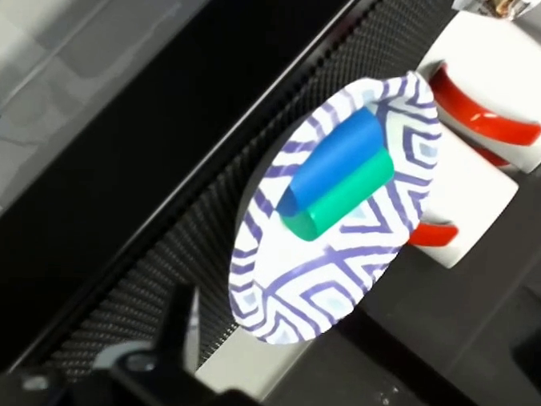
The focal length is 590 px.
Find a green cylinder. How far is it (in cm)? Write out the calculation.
Location: (343, 194)
Opposite edges: (293, 232), (392, 164)
Size in pixels = √((392 - 293)² + (232 - 164)²) = 120 px
True size ≈ 6.3 cm
Distance = focal length × true size / size in pixels = 590 × 6.3 / 120 = 31.0 cm
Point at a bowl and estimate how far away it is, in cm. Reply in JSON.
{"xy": [343, 270], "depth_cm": 34.3}
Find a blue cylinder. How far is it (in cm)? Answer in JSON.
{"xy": [331, 163], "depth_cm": 27.0}
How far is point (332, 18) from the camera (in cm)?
23.8
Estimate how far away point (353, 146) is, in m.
0.275
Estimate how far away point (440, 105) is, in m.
0.396
